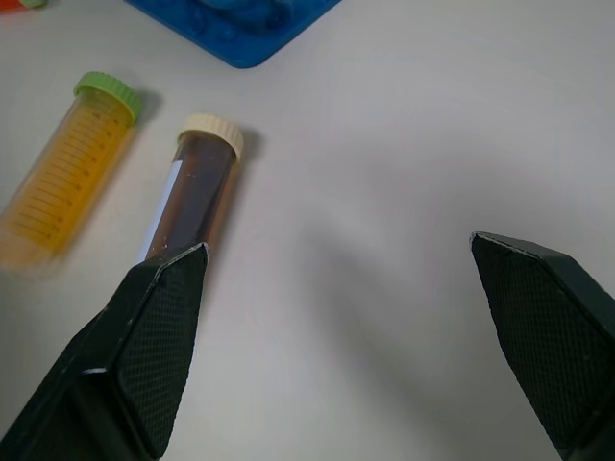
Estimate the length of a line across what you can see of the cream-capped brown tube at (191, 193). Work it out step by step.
Physical size ≈ 2.6 cm
Edges: (165, 184), (218, 202)
Size in the image = sqrt((218 - 165)^2 + (202 - 184)^2) = 56 px
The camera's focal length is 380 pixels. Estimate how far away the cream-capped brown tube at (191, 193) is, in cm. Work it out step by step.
Distance from the camera = focal length * physical size / size in the image = 380 * 2.6 / 56 = 17.6 cm
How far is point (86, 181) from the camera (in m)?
0.199
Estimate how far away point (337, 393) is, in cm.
14.7
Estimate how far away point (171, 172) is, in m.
0.184
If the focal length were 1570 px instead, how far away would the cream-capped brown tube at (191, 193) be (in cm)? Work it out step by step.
Distance from the camera = focal length * physical size / size in the image = 1570 * 2.6 / 56 = 72.9 cm
